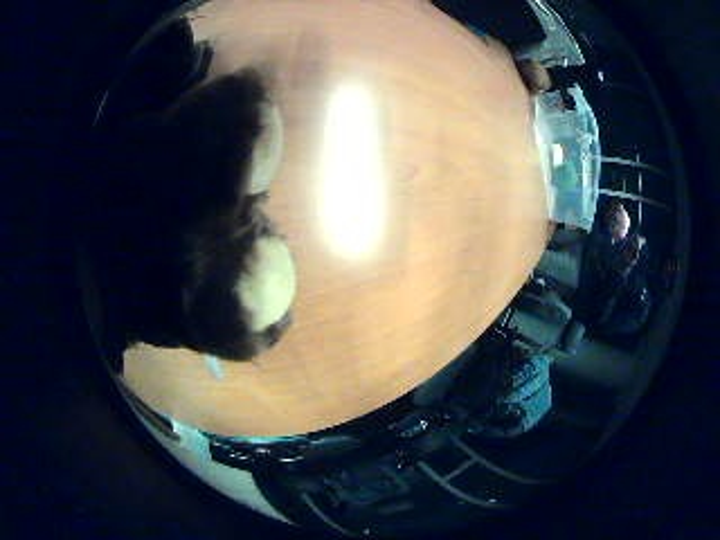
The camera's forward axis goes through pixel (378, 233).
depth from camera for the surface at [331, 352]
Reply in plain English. In this image, the depth of the surface at [331, 352] is roughly 11.7 cm.
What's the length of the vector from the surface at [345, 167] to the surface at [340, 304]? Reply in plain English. The direct distance between the surface at [345, 167] and the surface at [340, 304] works out to 9.5 cm.
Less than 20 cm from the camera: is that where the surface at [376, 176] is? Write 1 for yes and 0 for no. 1
